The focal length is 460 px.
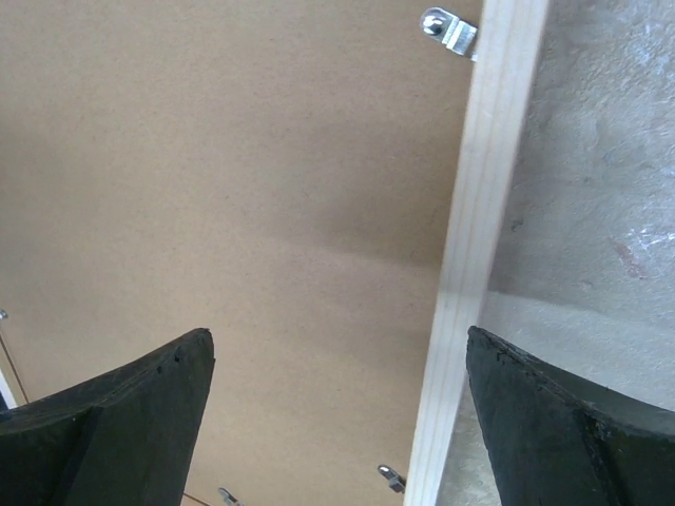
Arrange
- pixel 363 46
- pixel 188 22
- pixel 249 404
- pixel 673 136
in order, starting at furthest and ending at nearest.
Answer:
pixel 249 404, pixel 188 22, pixel 363 46, pixel 673 136

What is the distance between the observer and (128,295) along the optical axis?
249mm

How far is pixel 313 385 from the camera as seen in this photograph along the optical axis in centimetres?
21.8

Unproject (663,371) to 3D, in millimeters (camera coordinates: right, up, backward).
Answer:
(112, -41, -153)

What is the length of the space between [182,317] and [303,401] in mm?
75

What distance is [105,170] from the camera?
8.42 inches

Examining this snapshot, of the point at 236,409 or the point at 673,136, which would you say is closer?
the point at 673,136

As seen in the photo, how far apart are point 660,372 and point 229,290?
6.87 inches

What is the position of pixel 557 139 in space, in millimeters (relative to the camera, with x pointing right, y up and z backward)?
(66, 34, -136)

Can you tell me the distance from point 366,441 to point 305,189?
126mm

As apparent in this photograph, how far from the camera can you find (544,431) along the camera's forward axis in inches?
3.53

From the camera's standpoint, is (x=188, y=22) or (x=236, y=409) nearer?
(x=188, y=22)

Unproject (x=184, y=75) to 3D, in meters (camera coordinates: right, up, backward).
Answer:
(-0.058, 0.068, -0.175)

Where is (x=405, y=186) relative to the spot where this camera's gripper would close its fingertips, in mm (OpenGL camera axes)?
(23, 51, -10)

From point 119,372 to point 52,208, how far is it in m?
0.18

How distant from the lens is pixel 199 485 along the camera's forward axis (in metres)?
0.32

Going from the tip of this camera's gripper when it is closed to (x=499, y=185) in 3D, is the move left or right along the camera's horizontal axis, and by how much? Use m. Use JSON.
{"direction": "right", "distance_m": 0.048}

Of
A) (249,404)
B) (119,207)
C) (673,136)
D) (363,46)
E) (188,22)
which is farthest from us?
(249,404)

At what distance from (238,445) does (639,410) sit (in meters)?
0.24

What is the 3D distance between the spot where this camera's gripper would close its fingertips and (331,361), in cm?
6.2

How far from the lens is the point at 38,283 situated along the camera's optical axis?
281mm

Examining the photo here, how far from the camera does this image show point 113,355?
0.925 feet

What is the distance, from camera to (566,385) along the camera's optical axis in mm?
92

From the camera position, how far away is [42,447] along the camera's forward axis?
6.5 centimetres

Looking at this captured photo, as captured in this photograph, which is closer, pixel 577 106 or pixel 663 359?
pixel 577 106

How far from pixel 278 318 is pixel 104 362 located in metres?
0.15

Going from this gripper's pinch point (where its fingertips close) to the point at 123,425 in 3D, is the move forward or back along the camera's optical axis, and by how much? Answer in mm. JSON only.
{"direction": "back", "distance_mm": 60}
